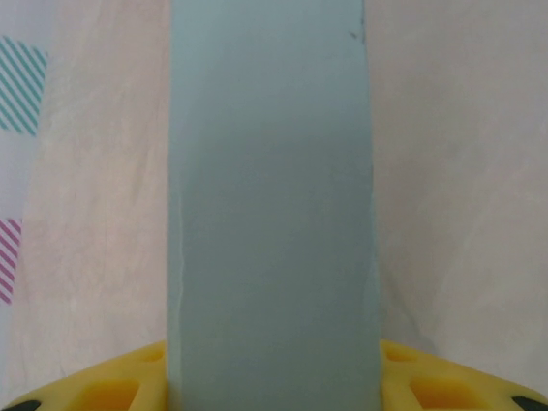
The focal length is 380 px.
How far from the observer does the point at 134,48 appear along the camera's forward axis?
28.3 centimetres

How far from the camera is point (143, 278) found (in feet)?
0.81

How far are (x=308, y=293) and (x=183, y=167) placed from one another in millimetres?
32

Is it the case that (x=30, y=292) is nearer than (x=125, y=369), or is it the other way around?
(x=125, y=369)

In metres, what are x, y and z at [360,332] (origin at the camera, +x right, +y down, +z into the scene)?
(0.015, 0.023, 0.067)

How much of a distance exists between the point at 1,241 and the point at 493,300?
42.5 centimetres

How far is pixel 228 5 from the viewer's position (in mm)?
74

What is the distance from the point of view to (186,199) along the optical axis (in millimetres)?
70

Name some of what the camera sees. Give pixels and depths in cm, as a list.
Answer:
- paper box (272, 224): 6.9 cm

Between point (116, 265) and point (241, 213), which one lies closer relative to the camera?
point (241, 213)

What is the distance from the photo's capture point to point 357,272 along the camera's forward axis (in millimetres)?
68

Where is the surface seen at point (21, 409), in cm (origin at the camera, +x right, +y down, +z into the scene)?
(-4.0, 3.3, 5.9)

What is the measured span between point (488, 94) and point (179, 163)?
12.2 centimetres

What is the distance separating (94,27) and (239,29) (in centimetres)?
31.3

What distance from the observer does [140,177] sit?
0.853 feet

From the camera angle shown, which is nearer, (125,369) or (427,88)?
(125,369)

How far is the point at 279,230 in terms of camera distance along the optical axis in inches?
2.70

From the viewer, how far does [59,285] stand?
31.3 centimetres
